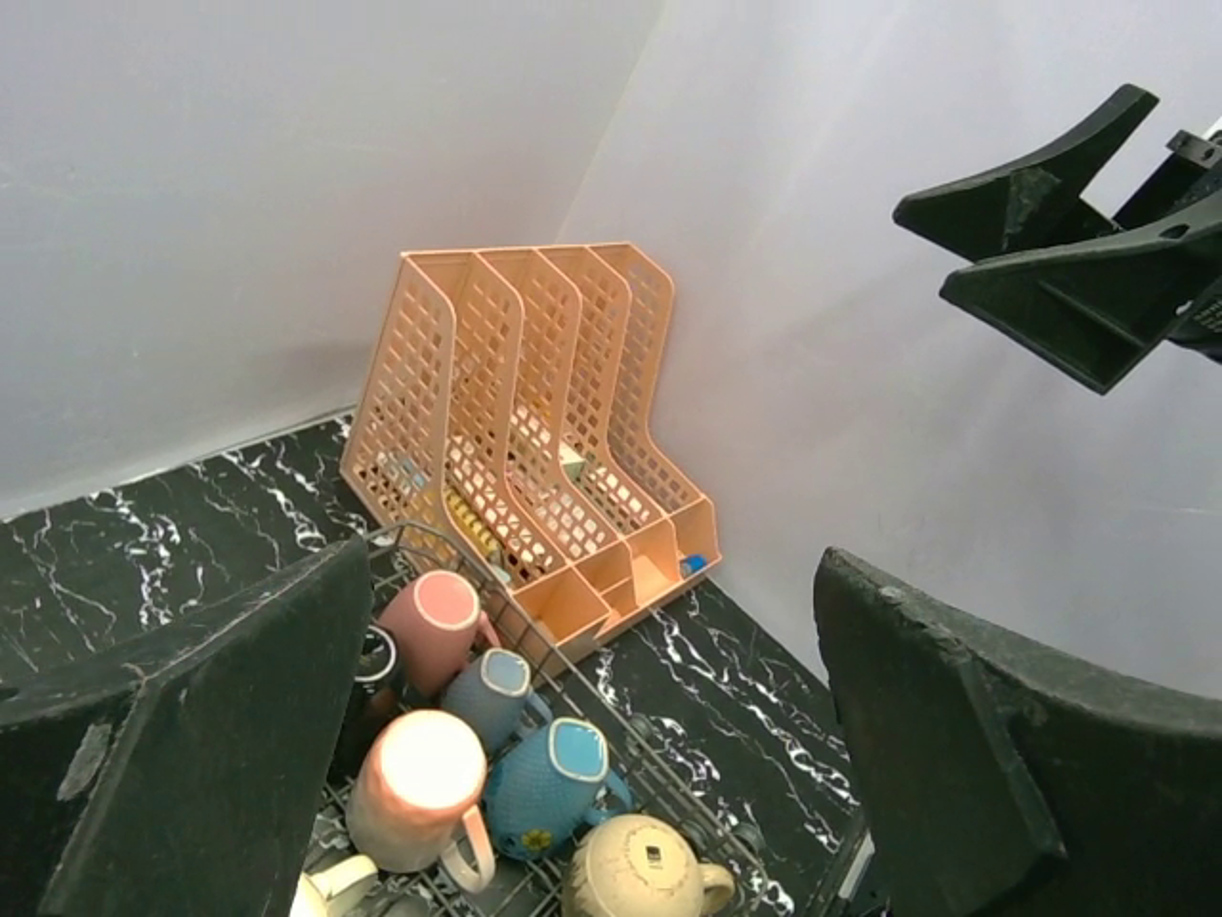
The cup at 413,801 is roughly 91mm across.
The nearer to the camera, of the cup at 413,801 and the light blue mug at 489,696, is the cup.
